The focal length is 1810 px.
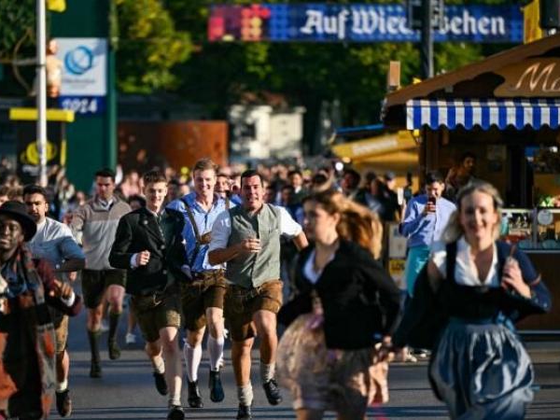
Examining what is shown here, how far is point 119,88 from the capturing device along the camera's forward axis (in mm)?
71525

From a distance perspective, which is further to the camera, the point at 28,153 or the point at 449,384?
the point at 28,153

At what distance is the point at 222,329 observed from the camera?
43.6 feet

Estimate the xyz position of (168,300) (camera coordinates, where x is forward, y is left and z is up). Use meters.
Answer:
(13.35, 0.82, -0.66)

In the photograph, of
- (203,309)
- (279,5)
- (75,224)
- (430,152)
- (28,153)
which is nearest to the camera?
(203,309)

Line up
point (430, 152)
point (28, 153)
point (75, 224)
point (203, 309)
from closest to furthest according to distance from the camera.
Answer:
1. point (203, 309)
2. point (75, 224)
3. point (430, 152)
4. point (28, 153)

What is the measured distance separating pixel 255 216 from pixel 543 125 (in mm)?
6059

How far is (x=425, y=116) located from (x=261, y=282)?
5503 mm

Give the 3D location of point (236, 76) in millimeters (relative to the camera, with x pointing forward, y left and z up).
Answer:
(77365, 1853, 5719)

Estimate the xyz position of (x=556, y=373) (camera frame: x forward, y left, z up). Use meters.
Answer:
(15.87, -2.42, -1.43)

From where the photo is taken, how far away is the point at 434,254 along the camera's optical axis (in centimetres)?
870

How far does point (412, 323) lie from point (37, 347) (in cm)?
200

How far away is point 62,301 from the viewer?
959cm

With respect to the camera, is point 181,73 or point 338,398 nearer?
point 338,398

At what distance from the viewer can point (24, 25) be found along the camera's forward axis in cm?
3569

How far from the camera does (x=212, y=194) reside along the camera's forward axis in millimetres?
13747

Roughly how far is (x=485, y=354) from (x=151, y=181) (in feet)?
19.2

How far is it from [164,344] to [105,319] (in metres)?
8.48

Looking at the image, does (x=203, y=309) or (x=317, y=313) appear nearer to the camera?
(x=317, y=313)

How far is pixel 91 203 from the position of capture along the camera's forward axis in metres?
17.1

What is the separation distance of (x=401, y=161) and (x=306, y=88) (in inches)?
1457

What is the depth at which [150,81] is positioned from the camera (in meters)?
71.0

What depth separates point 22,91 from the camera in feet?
185
